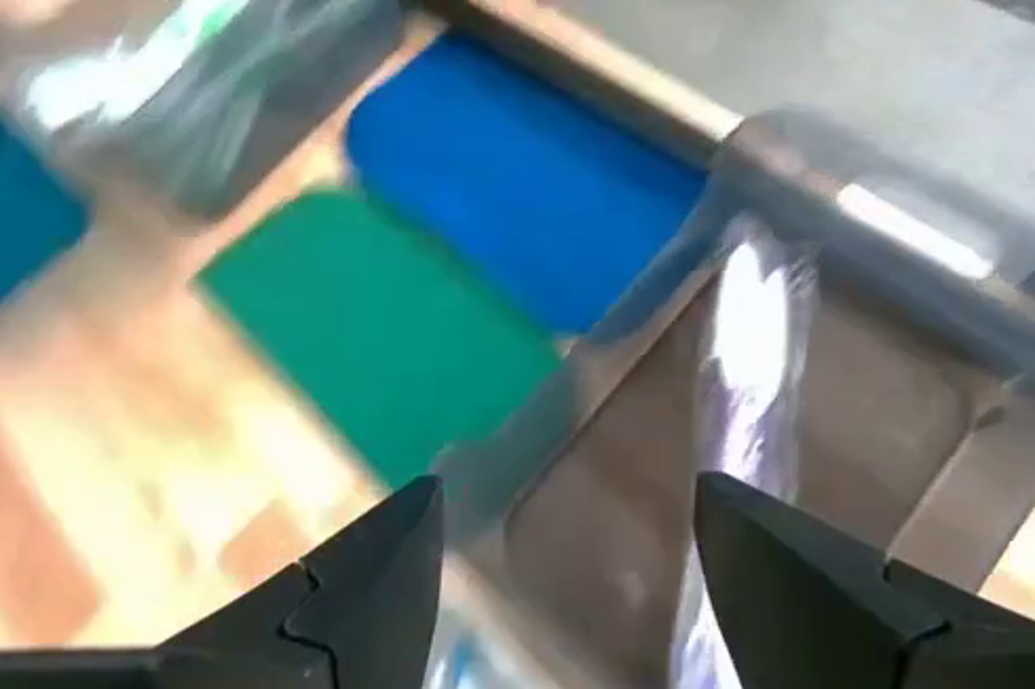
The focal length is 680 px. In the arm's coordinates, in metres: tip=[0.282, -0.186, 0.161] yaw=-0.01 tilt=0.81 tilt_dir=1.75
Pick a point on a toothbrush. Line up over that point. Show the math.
Toothbrush: pixel (744, 362)
Spot straight below the gripper: (626, 611)
Offset right in the picture ≈ 0.052 m
Offset up in the picture ≈ 0.090 m
Picture right, in the arm's axes = (cos(yaw), sin(yaw)) = (cos(-0.01), sin(-0.01)) = (1.000, -0.010)
Picture up, in the arm's axes = (-sin(yaw), cos(yaw)) = (0.010, 1.000)
Move = offset right × picture right + offset up × picture up = 0.052 × (1.000, -0.010) + 0.090 × (0.010, 1.000) = (0.053, 0.089) m
Goal = tip + move = (0.282, -0.186) + (0.053, 0.089) = (0.335, -0.097) m
Length of the move = √(0.053² + 0.089²) = 0.104 m
Lined up before moving (within 0.02 m)? 0.104 ≥ 0.02, so no
